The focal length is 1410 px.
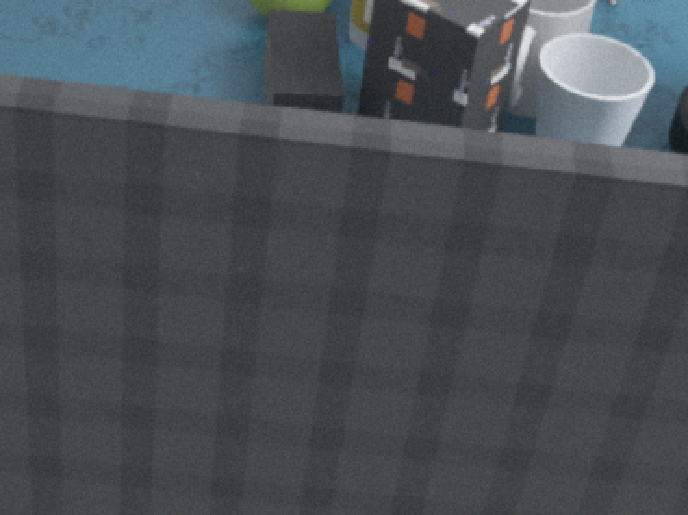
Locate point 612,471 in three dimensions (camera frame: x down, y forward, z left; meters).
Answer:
(0.096, 0.640, -0.120)

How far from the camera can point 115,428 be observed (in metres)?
0.64

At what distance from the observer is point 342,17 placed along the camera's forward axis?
43.87 inches

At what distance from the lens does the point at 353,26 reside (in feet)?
3.55

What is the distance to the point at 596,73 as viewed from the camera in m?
1.00

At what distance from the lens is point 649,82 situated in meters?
0.95

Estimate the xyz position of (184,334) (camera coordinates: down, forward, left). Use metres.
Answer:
(0.032, 0.596, 0.067)

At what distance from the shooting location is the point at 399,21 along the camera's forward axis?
36.11 inches

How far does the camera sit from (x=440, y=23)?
0.90m

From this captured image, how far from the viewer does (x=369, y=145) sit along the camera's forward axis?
527mm

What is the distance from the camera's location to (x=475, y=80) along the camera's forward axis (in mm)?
914

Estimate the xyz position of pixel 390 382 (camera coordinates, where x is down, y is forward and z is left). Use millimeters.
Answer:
(53, 609, -20)
